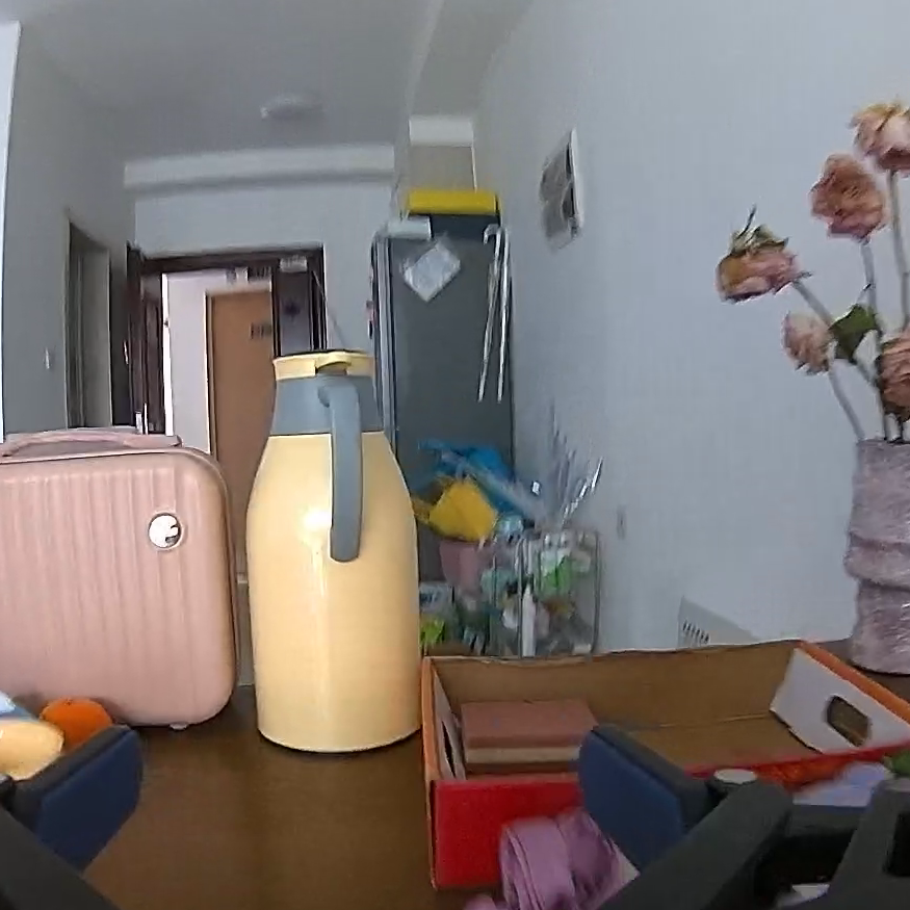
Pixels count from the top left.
To push the tall yellow jug toward the purple vase, which side of the tall yellow jug does my hand go on, right or left, from the camera's view?
Answer: Left
Tap the tall yellow jug on its right side, camera view. Does the tall yellow jug end up farther or closer, relative to the purple vase?
Answer: Farther
Should someone behind the camera, looking the same way, grab the pink suitcase near x=58, y=564 with their left or right hand to avoid reaching across their body?
Answer: Left
Suppose the planner flips the frame vertically. Which side, right or left, holds the cardboard box near x=781, y=709?
Answer: Right
